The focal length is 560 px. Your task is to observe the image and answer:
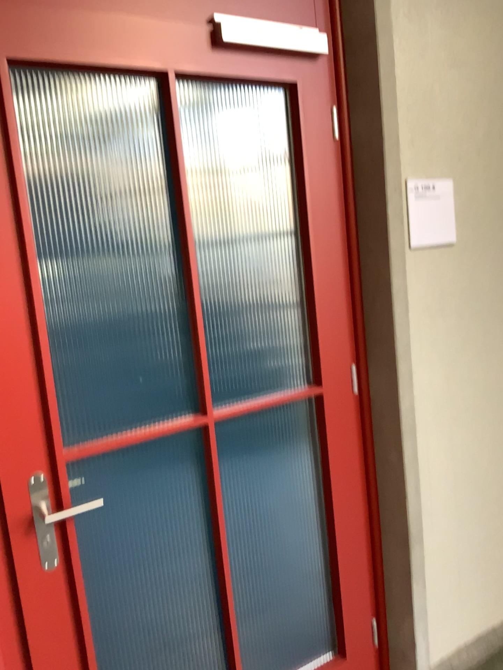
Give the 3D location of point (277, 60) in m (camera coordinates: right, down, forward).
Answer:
(0.07, -0.75, 1.55)

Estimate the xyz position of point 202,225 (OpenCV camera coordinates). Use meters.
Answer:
(-0.13, -0.29, 1.49)

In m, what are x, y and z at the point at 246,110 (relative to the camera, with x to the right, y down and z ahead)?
(-0.02, -0.73, 1.84)

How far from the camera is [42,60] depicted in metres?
1.24

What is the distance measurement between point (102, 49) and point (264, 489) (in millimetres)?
1225

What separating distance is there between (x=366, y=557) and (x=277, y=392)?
69 cm

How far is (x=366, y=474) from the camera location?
73.9 inches

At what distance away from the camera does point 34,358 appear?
4.14ft

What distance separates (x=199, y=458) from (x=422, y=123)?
4.07 ft

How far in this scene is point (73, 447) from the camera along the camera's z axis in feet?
4.32

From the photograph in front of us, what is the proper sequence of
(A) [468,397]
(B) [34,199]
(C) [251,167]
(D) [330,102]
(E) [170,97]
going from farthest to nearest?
1. (A) [468,397]
2. (C) [251,167]
3. (D) [330,102]
4. (E) [170,97]
5. (B) [34,199]

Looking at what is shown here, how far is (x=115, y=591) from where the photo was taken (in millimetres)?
1412

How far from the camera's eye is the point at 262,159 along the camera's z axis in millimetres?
1927

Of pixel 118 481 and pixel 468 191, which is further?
pixel 468 191

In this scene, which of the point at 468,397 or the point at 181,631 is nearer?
the point at 181,631

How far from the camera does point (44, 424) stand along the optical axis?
1.28 m

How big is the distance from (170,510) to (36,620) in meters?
0.39

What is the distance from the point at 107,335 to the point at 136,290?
133mm

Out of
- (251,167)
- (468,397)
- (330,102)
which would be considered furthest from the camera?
(468,397)

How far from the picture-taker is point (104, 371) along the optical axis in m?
1.39

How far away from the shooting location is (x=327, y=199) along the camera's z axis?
1688 mm

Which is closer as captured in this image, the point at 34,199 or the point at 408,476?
the point at 34,199

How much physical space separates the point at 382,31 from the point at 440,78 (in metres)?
0.30
